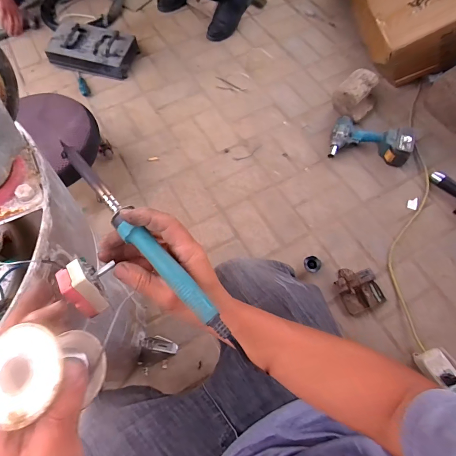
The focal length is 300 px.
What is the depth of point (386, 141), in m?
0.907
